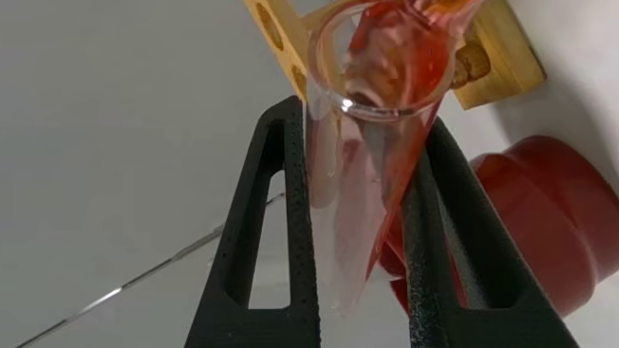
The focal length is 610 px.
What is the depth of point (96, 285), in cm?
44.8
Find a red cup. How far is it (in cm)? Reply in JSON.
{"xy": [559, 210], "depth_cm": 24.8}
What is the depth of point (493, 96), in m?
0.278
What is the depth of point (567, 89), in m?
0.245
